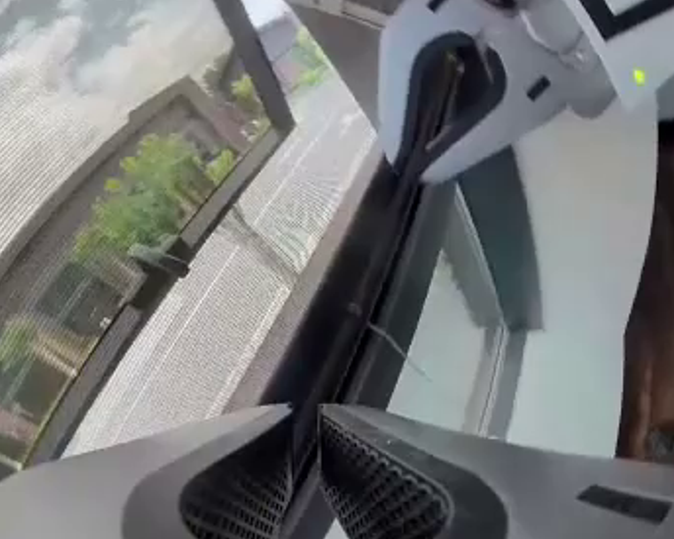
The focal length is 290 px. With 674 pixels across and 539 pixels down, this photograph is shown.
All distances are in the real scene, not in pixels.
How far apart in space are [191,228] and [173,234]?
3.0cm

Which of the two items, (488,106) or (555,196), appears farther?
(555,196)

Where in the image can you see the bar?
(355, 293)

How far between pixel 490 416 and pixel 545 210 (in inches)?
25.31

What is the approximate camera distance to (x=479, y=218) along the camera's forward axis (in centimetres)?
61.4

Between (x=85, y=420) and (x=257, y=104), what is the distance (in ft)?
1.910

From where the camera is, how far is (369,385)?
17.7 cm

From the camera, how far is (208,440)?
0.231 feet

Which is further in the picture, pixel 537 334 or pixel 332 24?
pixel 537 334

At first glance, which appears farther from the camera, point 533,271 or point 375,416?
point 533,271

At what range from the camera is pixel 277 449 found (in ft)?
0.290

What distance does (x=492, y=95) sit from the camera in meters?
0.136

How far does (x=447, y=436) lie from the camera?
0.239ft

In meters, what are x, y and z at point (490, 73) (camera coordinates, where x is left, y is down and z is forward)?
(-0.083, -0.102, 0.131)

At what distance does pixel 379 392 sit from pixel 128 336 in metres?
0.357

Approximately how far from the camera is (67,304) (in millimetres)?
298

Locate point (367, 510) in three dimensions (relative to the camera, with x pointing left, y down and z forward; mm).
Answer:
(-11, 73, 76)

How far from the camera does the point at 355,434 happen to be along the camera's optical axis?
0.267 ft
